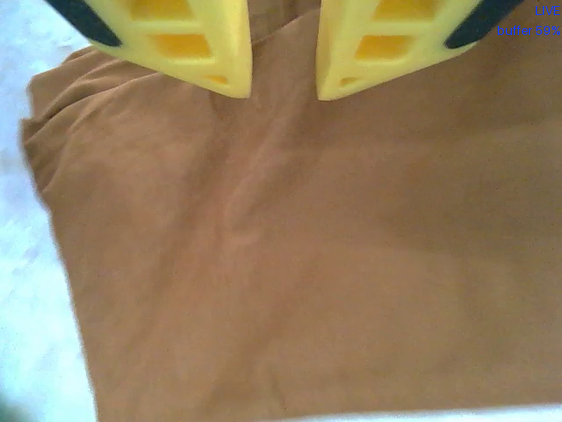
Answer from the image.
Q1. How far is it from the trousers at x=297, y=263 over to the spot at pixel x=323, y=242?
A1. 0.020 m

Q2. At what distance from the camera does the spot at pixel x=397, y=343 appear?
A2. 0.178 m

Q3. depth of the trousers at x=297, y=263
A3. 0.198 m

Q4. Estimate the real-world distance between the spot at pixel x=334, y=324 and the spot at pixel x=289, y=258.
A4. 0.044 m

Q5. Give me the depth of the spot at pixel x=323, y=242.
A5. 0.192 m

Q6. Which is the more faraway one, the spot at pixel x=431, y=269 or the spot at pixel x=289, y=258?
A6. the spot at pixel x=289, y=258

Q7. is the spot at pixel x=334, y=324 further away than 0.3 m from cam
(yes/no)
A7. no

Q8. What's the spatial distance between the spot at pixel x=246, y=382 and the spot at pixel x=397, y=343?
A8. 0.096 m

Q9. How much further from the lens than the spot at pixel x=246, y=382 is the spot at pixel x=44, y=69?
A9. 0.122 m

